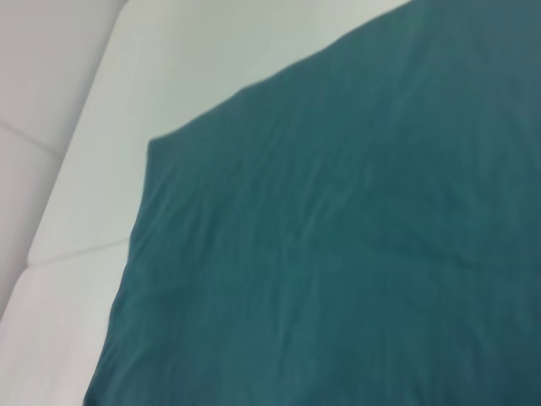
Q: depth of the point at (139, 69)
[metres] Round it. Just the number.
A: 0.91
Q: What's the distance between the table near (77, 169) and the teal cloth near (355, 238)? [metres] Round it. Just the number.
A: 0.63
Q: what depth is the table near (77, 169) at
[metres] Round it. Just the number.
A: 0.89
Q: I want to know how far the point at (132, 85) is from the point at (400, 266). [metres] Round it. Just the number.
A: 0.67
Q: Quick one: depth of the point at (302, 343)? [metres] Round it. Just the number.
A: 0.40
